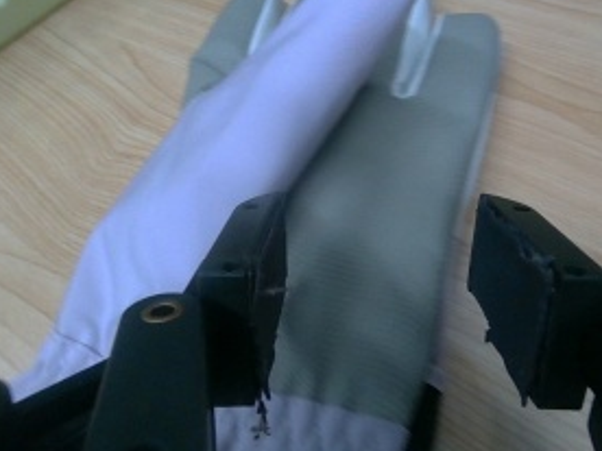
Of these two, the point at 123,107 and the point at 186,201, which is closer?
the point at 186,201

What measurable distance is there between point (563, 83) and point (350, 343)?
5.36 inches

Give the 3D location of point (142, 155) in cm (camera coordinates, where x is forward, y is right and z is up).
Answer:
(19.0, -6.2, 2.8)

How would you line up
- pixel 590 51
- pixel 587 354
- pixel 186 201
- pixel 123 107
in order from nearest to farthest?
pixel 587 354 → pixel 186 201 → pixel 590 51 → pixel 123 107

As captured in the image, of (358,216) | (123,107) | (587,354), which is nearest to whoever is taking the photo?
(587,354)

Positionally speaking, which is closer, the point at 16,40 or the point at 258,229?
the point at 258,229

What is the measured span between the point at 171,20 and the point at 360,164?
143mm

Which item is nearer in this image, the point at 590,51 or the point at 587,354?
the point at 587,354

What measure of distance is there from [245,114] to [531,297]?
0.269 feet

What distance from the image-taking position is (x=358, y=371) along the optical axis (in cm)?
10.5

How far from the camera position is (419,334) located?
10.9 cm

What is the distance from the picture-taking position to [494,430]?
0.119 meters

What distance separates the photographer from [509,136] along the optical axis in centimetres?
16.4

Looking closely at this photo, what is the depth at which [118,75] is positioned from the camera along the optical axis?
0.218m

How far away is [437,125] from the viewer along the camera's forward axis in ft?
0.505

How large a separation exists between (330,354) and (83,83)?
18.0cm

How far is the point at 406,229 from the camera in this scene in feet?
0.405

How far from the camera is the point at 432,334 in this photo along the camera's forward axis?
0.120m

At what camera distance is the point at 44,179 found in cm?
19.2

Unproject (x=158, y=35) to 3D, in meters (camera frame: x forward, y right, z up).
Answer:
(0.228, -0.068, 0.091)

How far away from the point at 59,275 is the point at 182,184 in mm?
89

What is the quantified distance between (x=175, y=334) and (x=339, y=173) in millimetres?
94

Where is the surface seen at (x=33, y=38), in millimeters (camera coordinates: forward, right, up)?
(244, -134, 95)
